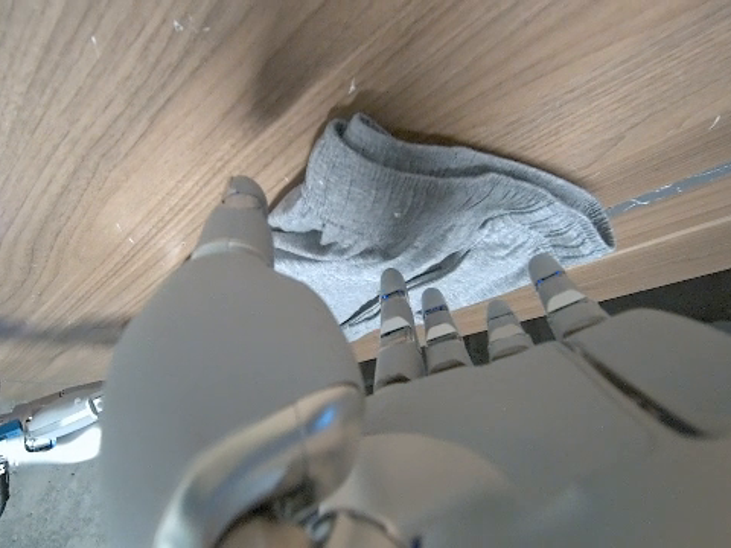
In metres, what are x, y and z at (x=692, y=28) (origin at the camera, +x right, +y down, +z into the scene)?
(0.141, -0.097, 0.159)

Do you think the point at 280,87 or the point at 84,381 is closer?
the point at 280,87

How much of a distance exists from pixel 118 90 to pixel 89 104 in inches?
0.69

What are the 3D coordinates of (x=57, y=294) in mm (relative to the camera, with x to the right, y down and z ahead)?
(-293, 18, 306)

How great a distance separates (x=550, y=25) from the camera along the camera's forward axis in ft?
0.487

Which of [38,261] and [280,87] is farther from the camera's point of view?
[38,261]

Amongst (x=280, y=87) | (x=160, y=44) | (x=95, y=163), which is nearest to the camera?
(x=160, y=44)

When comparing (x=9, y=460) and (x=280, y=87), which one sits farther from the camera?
(x=9, y=460)

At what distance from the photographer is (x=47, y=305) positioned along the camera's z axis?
32.1 centimetres

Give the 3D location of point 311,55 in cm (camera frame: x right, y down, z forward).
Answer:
(-2.3, -8.5, 14.6)

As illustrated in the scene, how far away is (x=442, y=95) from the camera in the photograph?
0.171 m

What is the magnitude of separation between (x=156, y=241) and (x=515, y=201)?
25.0 cm

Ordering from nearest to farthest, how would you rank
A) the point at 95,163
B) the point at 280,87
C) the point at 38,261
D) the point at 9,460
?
the point at 280,87 → the point at 95,163 → the point at 38,261 → the point at 9,460

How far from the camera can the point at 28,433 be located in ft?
0.947

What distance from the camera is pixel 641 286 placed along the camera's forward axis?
452 millimetres

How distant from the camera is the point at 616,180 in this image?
24.8cm

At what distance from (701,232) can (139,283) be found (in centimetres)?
52.7

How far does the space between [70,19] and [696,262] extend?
1.819ft

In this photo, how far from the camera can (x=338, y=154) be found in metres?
0.167

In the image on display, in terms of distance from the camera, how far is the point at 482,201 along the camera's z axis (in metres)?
0.200

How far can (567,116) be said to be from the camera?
19.3 centimetres

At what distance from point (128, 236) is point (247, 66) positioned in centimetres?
16.6

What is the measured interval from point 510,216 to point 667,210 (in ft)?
0.547
